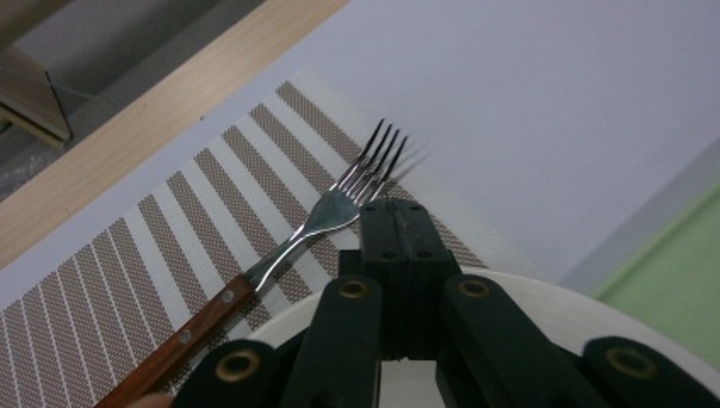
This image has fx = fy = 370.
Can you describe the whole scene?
A black gripper reaches over a pale surface, with a round white plate beneath it. A fork with a brown wooden handle lies on a brown and white striped placemat. A light wood edge is visible at the upper left, and something green is at the right.

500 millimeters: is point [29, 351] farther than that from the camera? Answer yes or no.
no

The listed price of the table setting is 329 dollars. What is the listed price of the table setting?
The listed price is 329 dollars.

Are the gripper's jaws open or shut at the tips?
The gripper's jaws are shut, with their tips together.

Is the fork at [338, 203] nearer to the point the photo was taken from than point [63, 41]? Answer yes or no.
yes

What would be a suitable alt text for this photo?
A black gripper hovers over a white plate beside a wooden-handled fork on a striped placemat.

